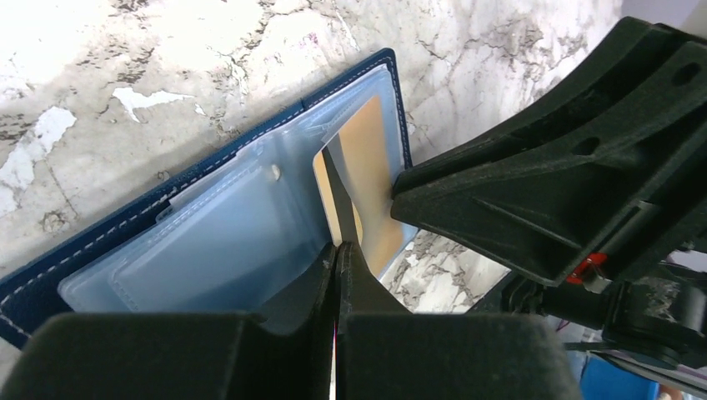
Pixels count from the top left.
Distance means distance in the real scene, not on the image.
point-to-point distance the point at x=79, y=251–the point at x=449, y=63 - 0.20 m
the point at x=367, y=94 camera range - 0.16 m
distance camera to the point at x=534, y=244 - 0.16 m
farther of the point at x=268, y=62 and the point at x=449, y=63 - the point at x=449, y=63
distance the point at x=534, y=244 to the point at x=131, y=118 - 0.16 m
